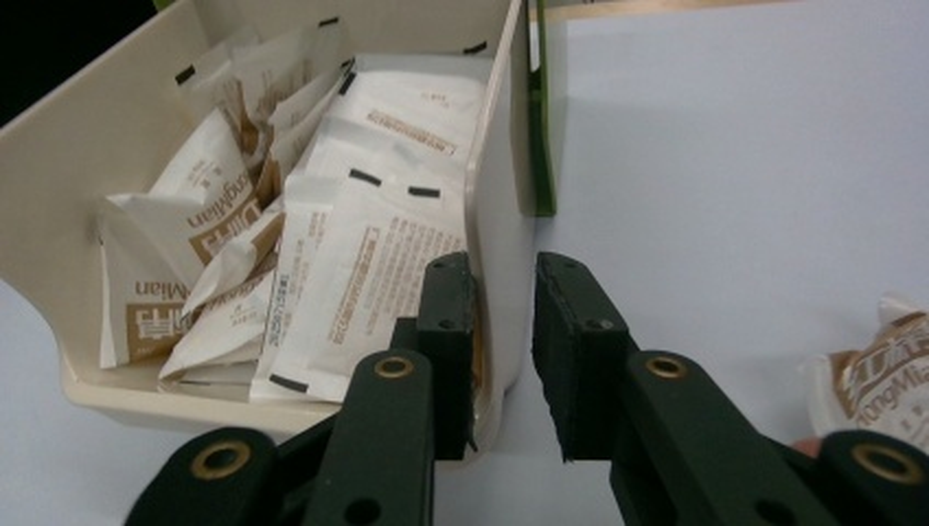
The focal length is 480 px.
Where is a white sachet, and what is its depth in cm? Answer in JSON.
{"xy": [198, 207], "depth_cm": 16.6}
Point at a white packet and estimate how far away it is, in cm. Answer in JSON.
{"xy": [395, 226], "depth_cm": 14.7}
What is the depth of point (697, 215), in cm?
21.8
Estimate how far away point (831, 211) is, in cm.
20.6
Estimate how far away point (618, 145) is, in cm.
26.3
